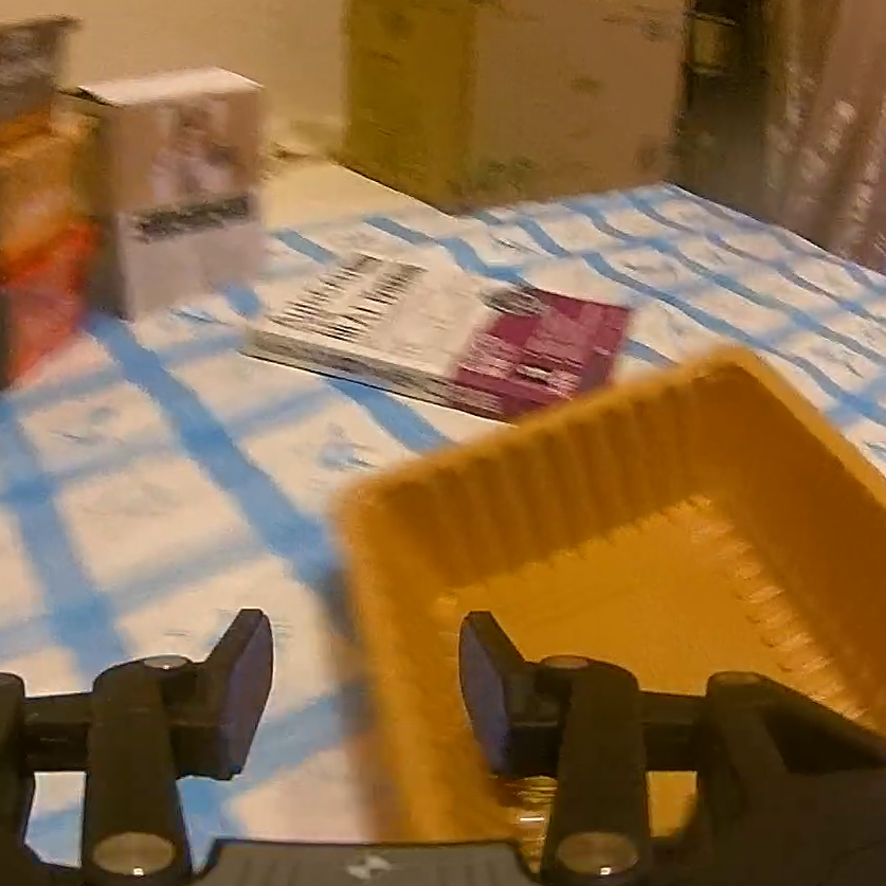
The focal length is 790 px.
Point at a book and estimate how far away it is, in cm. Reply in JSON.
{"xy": [443, 335], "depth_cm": 56.0}
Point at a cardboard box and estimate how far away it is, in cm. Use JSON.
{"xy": [513, 24], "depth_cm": 78.4}
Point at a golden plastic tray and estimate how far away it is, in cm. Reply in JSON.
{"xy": [679, 525], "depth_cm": 35.4}
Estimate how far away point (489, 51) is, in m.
0.79
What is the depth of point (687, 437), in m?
0.35
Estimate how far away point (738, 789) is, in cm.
6.7
